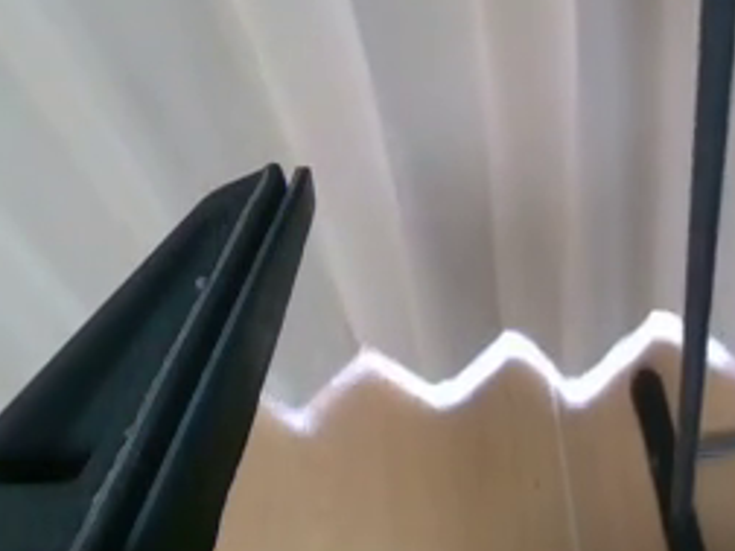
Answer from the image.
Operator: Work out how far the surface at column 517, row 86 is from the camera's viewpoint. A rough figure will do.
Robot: 91cm.
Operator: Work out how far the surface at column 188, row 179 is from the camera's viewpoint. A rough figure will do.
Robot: 96cm.
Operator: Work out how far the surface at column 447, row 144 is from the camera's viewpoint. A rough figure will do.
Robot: 95cm.
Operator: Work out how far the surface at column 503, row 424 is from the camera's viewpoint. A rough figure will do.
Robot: 122cm.
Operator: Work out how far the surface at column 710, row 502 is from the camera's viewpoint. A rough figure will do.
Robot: 109cm.
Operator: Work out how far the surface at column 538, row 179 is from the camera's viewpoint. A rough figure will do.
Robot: 100cm.
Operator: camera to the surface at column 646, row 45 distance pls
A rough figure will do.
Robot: 86cm.
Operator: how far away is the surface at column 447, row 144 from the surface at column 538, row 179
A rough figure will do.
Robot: 11cm.
